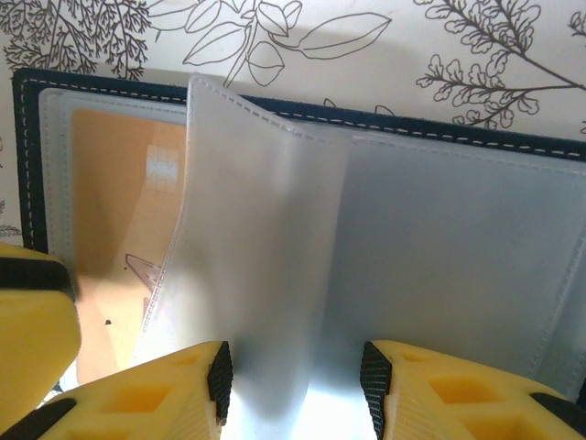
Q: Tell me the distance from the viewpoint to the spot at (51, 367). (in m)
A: Depth: 0.076 m.
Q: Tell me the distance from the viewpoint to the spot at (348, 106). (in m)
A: Depth: 0.083 m.
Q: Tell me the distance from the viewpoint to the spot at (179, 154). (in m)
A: Depth: 0.086 m.
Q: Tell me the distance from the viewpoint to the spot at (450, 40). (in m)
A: Depth: 0.075 m.
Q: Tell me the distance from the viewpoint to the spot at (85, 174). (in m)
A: Depth: 0.094 m.
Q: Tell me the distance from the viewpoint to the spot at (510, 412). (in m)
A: Depth: 0.058 m.
